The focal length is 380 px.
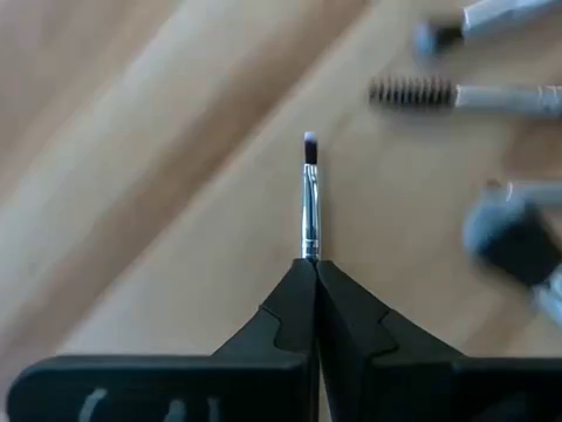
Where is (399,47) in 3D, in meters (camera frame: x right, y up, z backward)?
(0.035, 0.048, -0.112)

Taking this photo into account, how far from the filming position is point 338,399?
77 mm

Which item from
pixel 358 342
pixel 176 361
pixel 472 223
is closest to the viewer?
pixel 176 361

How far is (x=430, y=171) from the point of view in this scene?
11.2cm

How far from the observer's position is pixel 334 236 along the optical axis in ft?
0.373

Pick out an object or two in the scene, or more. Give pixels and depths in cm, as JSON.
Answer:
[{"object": "silver ferrule", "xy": [309, 249], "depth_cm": 11.3}]

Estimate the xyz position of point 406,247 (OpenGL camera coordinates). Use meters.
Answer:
(0.038, -0.011, -0.113)

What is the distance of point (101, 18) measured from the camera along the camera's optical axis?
0.115 meters

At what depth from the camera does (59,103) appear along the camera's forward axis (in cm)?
11.6

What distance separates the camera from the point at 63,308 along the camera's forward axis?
0.118m

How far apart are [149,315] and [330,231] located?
62mm

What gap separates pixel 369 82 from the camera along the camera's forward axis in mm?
112

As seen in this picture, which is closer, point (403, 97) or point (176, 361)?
point (176, 361)

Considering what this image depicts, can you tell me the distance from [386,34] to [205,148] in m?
0.064

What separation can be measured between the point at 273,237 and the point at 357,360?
5.5cm

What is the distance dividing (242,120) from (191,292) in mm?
55

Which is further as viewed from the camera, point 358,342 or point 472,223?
point 472,223

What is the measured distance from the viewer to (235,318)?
11.6cm
